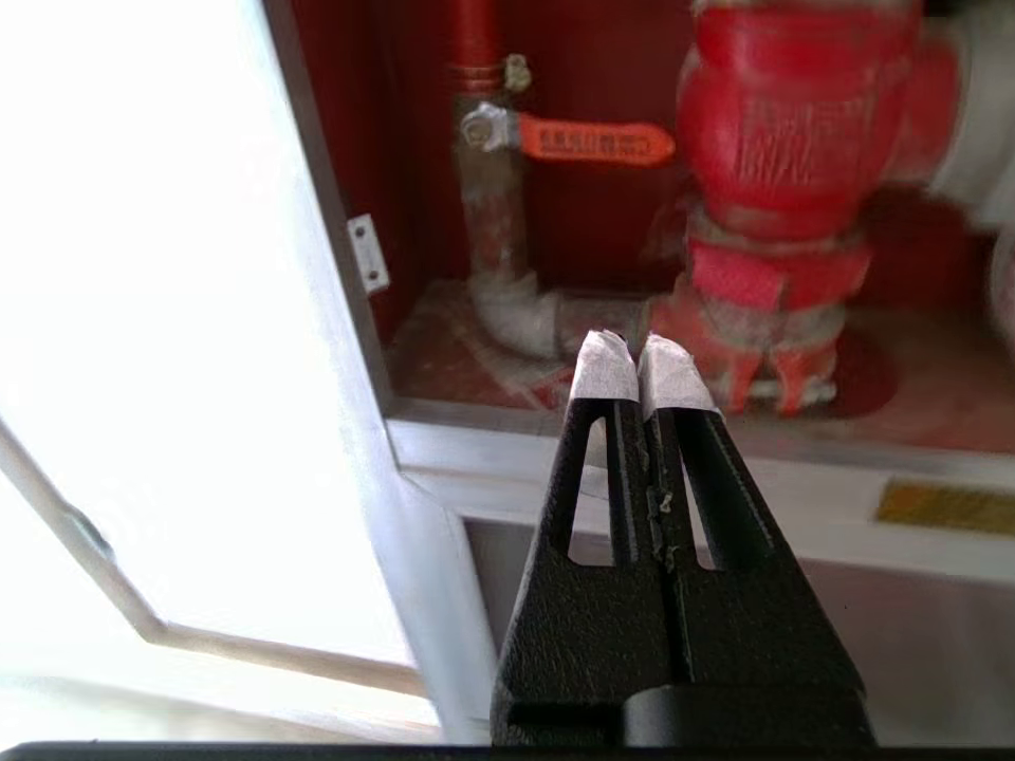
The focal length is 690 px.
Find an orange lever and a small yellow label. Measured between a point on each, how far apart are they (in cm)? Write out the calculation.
Orange lever: pixel (557, 141), depth ~ 31.1 cm
Small yellow label: pixel (1013, 514), depth ~ 33.9 cm
Difference in the image plane ~ 28.5 cm
Depth difference = 33.9 - 31.1 = 2.8 cm
Straight-line distance = sqrt(difference in the image plane**2 + depth difference**2) = sqrt(28.5**2 + 2.8**2) = 28.6 cm
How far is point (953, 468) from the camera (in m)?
0.339
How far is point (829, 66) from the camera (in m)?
0.267
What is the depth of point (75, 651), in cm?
122.6
